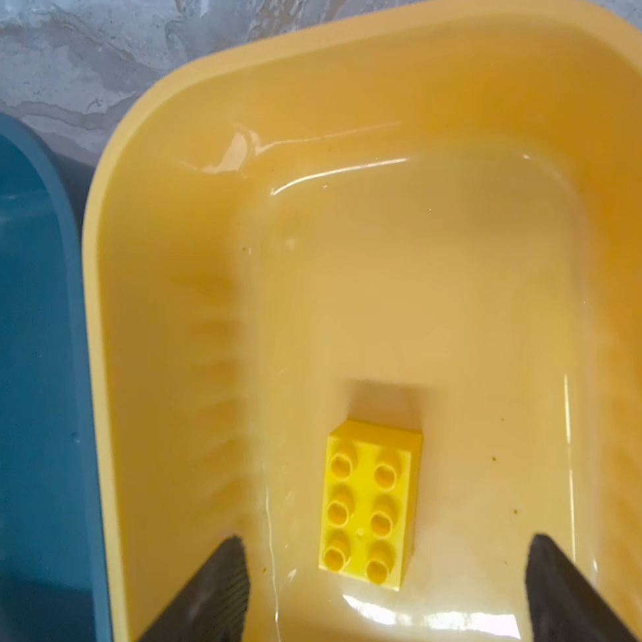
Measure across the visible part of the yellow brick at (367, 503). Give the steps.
Real size ≈ 3.2 cm
Edges: (323, 500), (415, 508)
Size in the image = √((415 - 323)² + (508 - 500)²) = 92 px
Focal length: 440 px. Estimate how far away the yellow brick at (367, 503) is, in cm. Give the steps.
Distance = focal length · real size / size in the image = 440 · 3.2 / 92 = 15.3 cm
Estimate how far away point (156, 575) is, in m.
0.143
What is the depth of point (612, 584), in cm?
15.4
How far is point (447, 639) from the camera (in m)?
0.173
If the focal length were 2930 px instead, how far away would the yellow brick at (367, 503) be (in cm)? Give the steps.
Distance = focal length · real size / size in the image = 2930 · 3.2 / 92 = 101.9 cm
